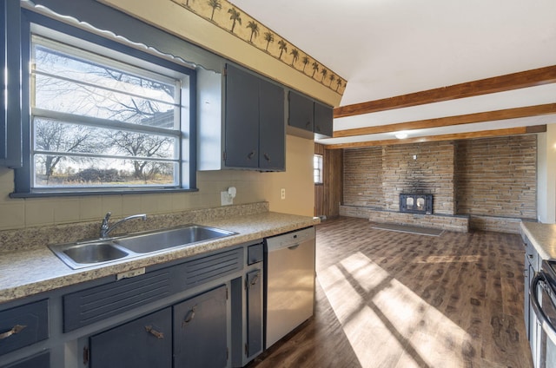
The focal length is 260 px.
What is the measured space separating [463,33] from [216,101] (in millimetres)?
2013

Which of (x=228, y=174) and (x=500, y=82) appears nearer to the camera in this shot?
(x=228, y=174)

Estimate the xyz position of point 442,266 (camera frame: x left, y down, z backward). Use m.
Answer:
(-2.43, 1.21, -3.83)

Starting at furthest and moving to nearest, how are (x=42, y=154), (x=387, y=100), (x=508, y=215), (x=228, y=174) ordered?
1. (x=508, y=215)
2. (x=387, y=100)
3. (x=228, y=174)
4. (x=42, y=154)

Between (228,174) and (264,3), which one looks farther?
(228,174)

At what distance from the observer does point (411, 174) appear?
294 inches

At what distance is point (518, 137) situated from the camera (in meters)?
6.36

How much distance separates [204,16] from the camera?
1.63m

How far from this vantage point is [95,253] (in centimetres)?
145

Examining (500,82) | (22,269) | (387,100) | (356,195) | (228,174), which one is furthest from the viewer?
(356,195)

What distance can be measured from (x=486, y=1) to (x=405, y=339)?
8.10 feet

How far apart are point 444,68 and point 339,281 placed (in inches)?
104

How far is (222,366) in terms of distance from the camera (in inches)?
61.7

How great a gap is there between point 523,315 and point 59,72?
4.13 m

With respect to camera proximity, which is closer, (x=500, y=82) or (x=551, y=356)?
(x=551, y=356)

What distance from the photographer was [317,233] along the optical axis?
6016 millimetres

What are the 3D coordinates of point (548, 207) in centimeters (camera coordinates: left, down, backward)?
(-531, 47, -509)

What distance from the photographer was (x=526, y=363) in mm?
1784

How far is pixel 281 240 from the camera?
6.08 feet

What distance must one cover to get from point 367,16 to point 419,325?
2519 mm

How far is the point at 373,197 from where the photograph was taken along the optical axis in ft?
28.7

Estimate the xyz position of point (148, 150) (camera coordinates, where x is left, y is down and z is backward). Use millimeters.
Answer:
(996, -257, -1987)

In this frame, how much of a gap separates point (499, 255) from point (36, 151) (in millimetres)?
6083
